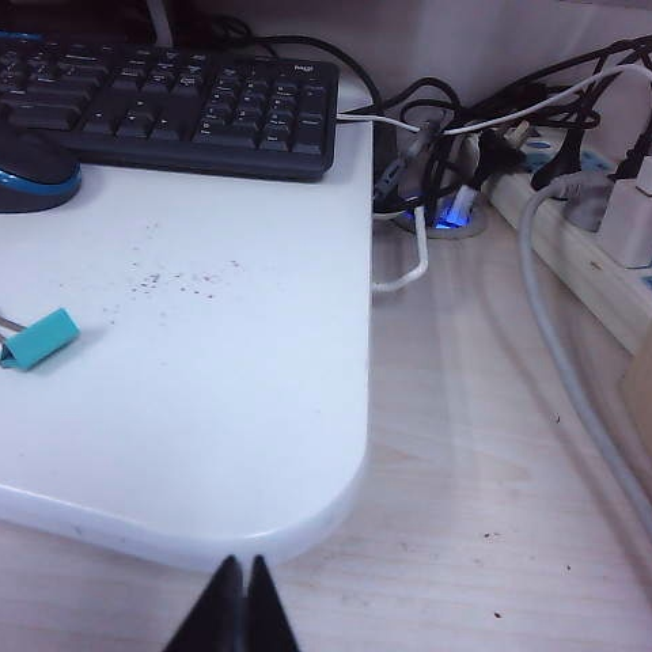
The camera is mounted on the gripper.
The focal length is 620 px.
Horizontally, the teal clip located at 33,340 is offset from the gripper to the left.
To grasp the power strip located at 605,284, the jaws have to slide right.
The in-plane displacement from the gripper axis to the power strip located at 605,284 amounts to 17.6 centimetres to the right and 8.6 centimetres down.
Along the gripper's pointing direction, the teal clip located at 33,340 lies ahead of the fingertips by 12.1 centimetres.
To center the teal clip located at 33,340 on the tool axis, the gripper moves 9.1 centimetres to the left and 3.9 centimetres down.
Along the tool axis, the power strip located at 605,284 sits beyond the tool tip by 25.9 centimetres.
